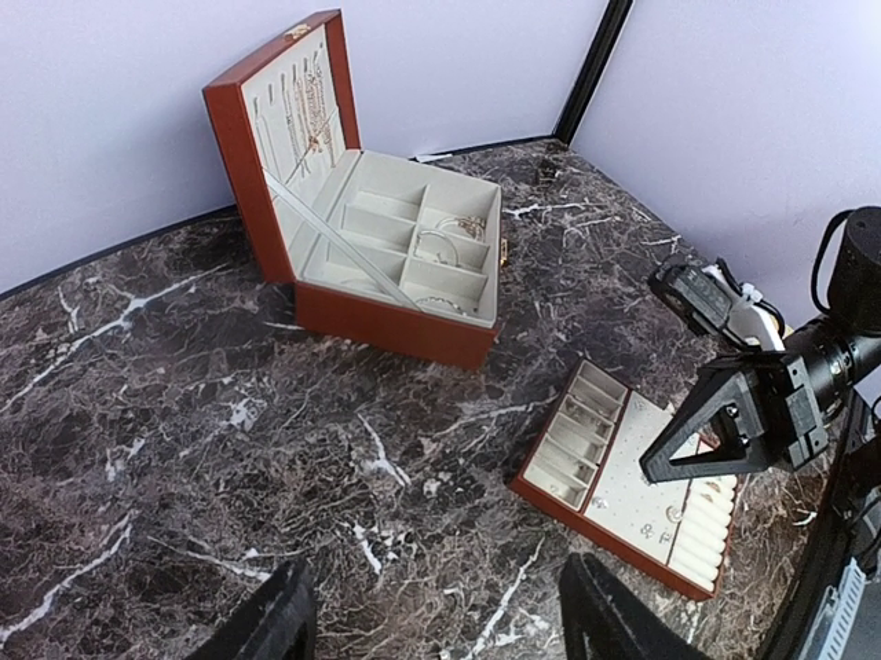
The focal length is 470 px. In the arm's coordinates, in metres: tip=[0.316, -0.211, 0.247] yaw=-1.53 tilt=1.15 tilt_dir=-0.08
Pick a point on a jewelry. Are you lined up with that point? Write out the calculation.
Jewelry: pixel (427, 233)
Going straight down, the gripper lands at: (353, 640)
Offset right in the image: about 0.044 m
Offset up in the image: about 0.384 m
Image right, in the arm's axes = (cos(yaw), sin(yaw)) = (cos(-1.53), sin(-1.53)) = (0.041, -0.999)
Image up, in the arm's axes = (-sin(yaw), cos(yaw)) = (0.999, 0.041)
Move = offset right * image right + offset up * image up = 0.044 * (0.041, -0.999) + 0.384 * (0.999, 0.041) = (0.385, -0.028) m
Goal = tip + move = (0.316, -0.211) + (0.385, -0.028) = (0.701, -0.239) m
Distance to move = sqrt(0.385^2 + (-0.028)^2) = 0.386 m
Lined up (within 0.02 m)? 0.386 >= 0.02, so no
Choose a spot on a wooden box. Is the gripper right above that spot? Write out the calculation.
Wooden box: pixel (580, 475)
Going straight down, the gripper lands at: (353, 640)
Offset right in the image: about 0.174 m
Offset up in the image: about 0.128 m
Image right, in the arm's axes = (cos(yaw), sin(yaw)) = (cos(-1.53), sin(-1.53)) = (0.041, -0.999)
Image up, in the arm's axes = (-sin(yaw), cos(yaw)) = (0.999, 0.041)
Move = offset right * image right + offset up * image up = 0.174 * (0.041, -0.999) + 0.128 * (0.999, 0.041) = (0.135, -0.169) m
Goal = tip + move = (0.316, -0.211) + (0.135, -0.169) = (0.451, -0.380) m
Distance to move = sqrt(0.135^2 + (-0.169)^2) = 0.216 m
Lined up (within 0.02 m)? 0.216 >= 0.02, so no
